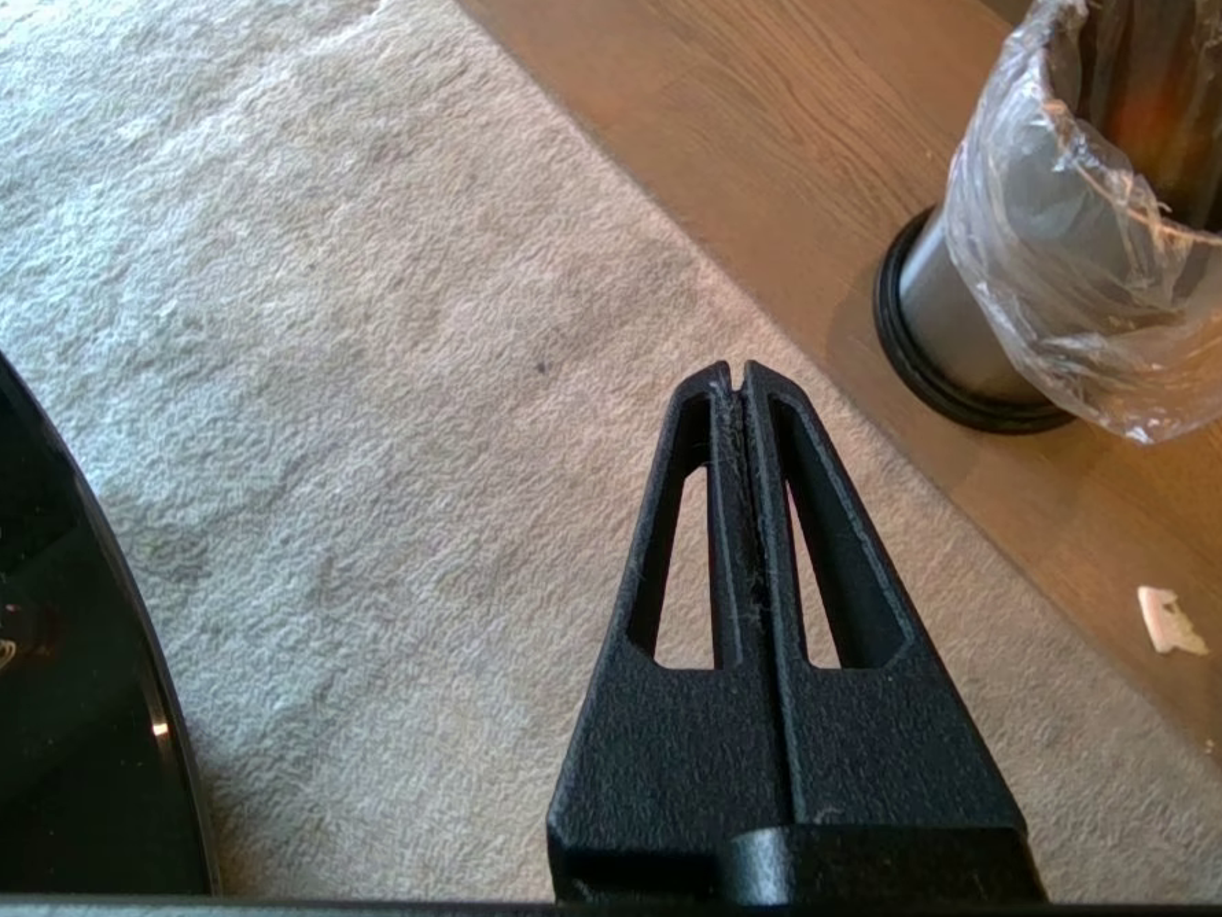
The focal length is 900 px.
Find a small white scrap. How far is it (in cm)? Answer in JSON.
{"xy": [1174, 636], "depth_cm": 74.3}
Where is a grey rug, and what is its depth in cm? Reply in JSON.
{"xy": [350, 313], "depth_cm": 80.5}
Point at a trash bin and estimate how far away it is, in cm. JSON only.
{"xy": [1217, 135], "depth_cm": 59.3}
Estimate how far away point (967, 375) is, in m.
0.77
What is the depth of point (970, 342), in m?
0.73
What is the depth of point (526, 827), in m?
0.68
